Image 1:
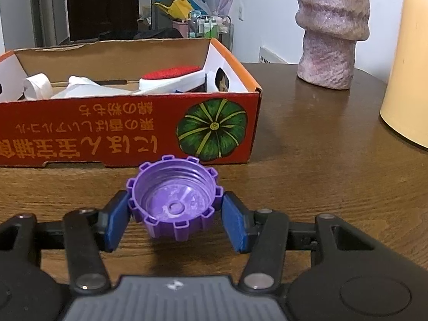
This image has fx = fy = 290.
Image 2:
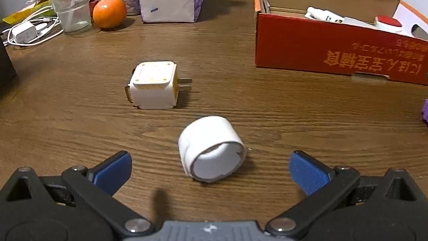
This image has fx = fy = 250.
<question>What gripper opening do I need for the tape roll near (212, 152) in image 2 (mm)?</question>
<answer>43 mm</answer>
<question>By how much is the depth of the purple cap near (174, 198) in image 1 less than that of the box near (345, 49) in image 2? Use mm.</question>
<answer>118 mm</answer>
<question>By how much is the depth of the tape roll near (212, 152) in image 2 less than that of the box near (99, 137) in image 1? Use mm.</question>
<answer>67 mm</answer>
